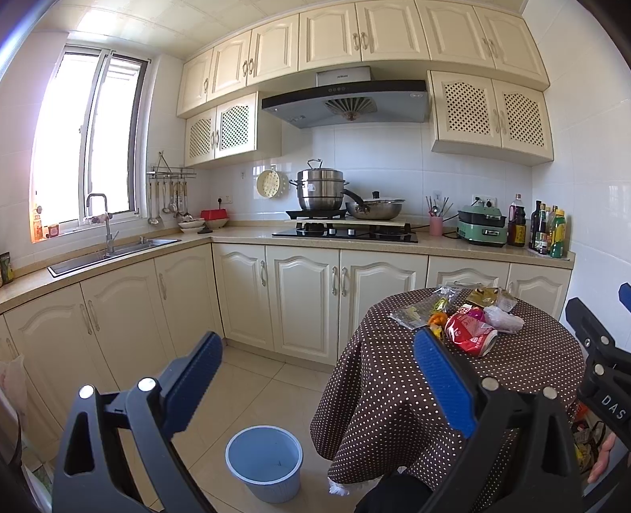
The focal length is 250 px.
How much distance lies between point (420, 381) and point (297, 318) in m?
1.013

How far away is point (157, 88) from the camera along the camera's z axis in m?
1.295

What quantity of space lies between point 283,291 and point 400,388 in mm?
1012

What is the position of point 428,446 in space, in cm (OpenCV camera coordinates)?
(17.6, 29.5, 26.6)

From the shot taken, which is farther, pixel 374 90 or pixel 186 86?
pixel 186 86

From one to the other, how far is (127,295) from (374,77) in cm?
173.9

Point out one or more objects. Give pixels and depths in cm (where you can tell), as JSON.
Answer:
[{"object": "sink", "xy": [118, 252]}, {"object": "light blue bin", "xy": [265, 462], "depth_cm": 67.1}]

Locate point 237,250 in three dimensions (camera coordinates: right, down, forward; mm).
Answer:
(-439, -33, 1342)

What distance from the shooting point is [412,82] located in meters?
0.869

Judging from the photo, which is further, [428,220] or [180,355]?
[428,220]

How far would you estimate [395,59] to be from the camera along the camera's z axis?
91.3cm

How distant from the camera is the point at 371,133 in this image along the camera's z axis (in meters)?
1.457

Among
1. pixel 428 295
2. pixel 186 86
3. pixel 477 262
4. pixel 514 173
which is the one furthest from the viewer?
pixel 186 86

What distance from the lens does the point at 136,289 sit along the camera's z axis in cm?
92.2

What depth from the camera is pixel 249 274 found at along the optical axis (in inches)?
53.05

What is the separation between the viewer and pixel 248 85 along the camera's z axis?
125.7 centimetres

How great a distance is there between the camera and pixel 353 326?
117.5 cm

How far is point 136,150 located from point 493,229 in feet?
7.563
